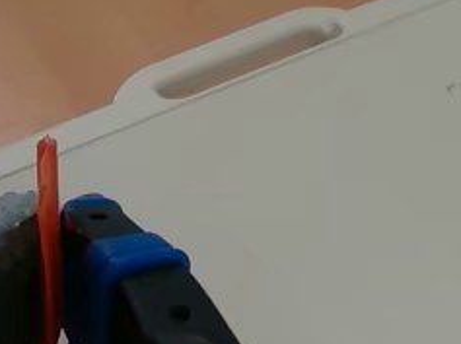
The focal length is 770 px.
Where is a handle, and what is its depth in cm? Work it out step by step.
Position in the image: (238, 55)
Edge pixels: (116, 101), (345, 14)
Apparent span = √((345 − 116)² + (101 − 14)²) = 245 px
True span ≈ 12.9 cm
Depth = focal length × true span ÷ apparent span = 770 × 12.9 ÷ 245 = 40.5 cm
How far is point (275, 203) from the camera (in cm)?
33.0
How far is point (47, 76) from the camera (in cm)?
71.3
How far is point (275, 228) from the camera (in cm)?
32.2
